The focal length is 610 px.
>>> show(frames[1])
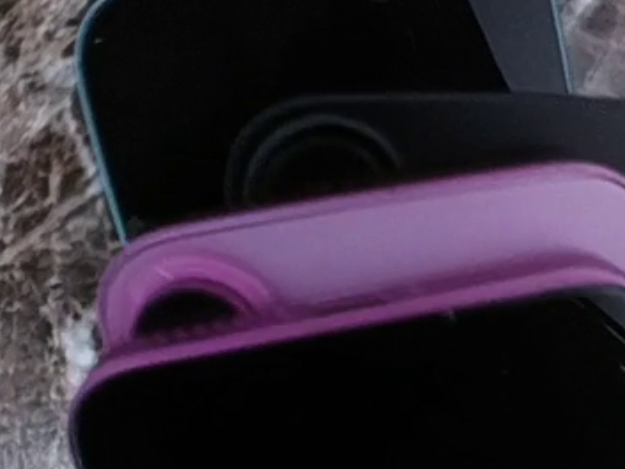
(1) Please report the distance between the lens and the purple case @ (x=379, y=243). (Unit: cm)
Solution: around 6.4 centimeters
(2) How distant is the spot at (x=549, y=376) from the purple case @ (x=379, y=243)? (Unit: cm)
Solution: around 2.4 centimeters
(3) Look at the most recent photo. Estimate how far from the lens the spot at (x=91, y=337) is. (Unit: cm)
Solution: around 10.5 centimeters
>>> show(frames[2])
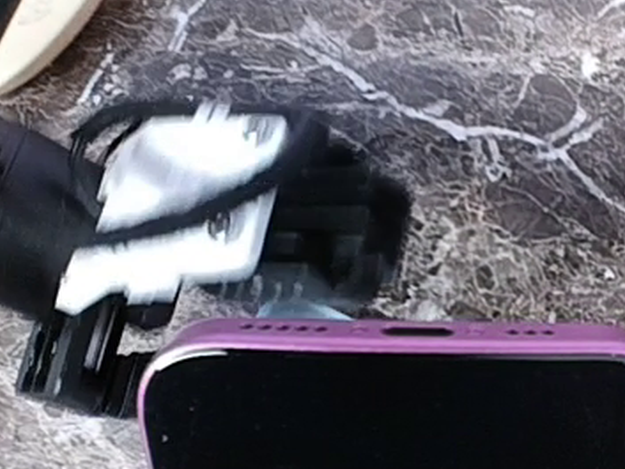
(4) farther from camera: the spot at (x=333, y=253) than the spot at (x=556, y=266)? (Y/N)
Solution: N
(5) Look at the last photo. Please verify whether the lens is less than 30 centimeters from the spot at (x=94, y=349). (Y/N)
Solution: Y
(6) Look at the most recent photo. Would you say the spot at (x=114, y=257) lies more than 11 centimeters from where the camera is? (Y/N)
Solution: Y
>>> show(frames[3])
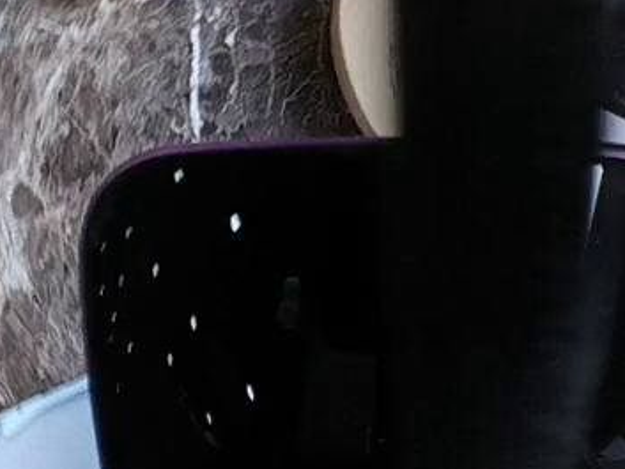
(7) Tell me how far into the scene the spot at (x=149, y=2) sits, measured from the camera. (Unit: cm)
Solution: around 31.3 centimeters
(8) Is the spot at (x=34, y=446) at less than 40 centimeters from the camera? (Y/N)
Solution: Y
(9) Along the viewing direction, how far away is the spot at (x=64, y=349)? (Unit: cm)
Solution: around 25.8 centimeters
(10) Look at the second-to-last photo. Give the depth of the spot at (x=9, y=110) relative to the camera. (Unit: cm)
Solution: around 40.1 centimeters
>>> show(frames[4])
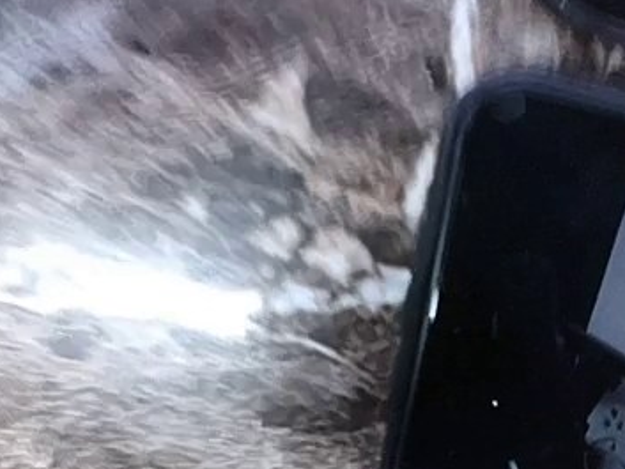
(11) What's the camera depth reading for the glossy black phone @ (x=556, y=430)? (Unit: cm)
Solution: around 11.9 centimeters
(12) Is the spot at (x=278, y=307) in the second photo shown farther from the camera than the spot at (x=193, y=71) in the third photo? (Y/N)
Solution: N
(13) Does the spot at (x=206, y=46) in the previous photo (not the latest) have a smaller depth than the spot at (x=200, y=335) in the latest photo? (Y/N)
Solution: N
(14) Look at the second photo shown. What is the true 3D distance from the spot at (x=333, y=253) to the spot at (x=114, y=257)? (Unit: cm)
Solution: around 6.3 centimeters
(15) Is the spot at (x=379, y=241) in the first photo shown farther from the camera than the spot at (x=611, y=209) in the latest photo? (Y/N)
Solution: N
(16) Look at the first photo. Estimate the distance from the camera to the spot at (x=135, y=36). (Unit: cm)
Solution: around 8.2 centimeters
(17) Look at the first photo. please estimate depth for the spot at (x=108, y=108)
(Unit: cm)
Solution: around 8.5 centimeters
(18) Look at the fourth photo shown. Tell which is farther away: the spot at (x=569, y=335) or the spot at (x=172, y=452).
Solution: the spot at (x=172, y=452)
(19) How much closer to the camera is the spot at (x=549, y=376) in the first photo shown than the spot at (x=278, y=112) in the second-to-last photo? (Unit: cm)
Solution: 30.9 centimeters
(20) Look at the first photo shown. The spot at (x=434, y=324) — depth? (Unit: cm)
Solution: around 6.0 centimeters
